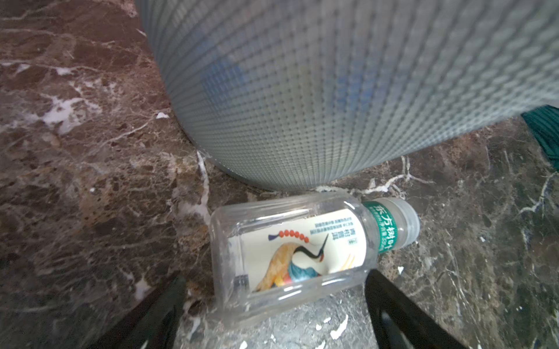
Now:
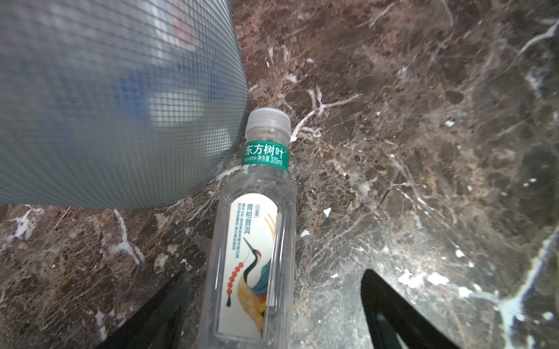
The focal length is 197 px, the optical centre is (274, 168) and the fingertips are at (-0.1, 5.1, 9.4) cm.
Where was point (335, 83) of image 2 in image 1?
[419, 163]
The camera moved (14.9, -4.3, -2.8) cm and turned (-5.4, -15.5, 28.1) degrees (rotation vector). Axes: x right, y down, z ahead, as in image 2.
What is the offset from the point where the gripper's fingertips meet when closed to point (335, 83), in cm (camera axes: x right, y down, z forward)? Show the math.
Same point in image 1: (419, 163)
Lens distortion: small
With the camera's turn undone = (419, 163) rotated by (5.4, 15.5, -28.1) degrees = (495, 35)
Disparity in x = 495 - 335 = 160 px
Pixels from centre = 495 - 274 = 221 px
Depth = (focal length · move right - pixels from centre · move ahead) / disparity = (197 · 14.9 - 221 · (-2.8)) / 160 = (2935.3 - (-618.8)) / 160 = 3554.1 / 160 = 22.2 cm
Right of the camera ≈ 6.9 cm
Down from the camera ≈ -8.9 cm
Offset = (right, down, depth) - fingertips = (6.9, -8.9, 22.2) - (-0.1, 5.1, 9.4) = (7.0, -14.0, 12.8) cm
Between the fingers? no
